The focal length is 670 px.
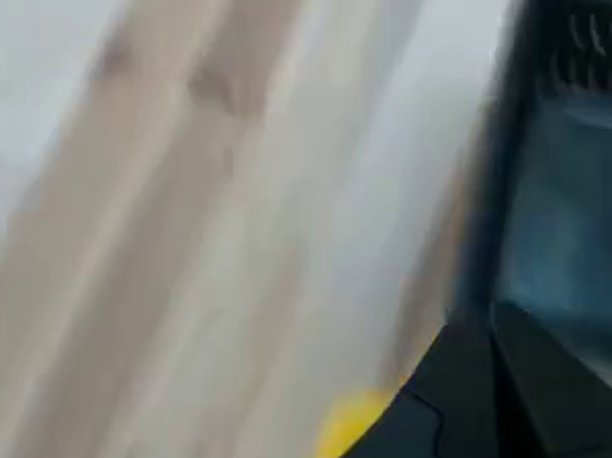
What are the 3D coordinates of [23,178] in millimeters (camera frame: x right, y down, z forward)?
(-124, -23, 317)

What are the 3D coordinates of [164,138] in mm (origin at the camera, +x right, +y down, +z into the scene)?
(-62, -41, 313)

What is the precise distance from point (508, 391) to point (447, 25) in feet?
0.86

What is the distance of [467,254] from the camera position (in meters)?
0.28

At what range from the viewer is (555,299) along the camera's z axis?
26.7 centimetres

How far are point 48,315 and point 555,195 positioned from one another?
8.89 inches

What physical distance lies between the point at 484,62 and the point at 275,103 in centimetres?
9.9

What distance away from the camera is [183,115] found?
0.31 metres

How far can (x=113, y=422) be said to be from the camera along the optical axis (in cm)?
29.1

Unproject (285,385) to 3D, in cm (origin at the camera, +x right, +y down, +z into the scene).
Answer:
(-0.8, 6.6, 28.4)

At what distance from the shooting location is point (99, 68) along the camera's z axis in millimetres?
323

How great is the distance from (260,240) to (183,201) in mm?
39

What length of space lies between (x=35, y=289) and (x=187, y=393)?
81mm

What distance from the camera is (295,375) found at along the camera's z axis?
284mm

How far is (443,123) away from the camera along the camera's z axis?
297 millimetres

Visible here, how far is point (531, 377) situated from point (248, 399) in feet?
0.73

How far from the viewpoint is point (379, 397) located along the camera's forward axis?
0.28m

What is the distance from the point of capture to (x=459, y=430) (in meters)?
0.06
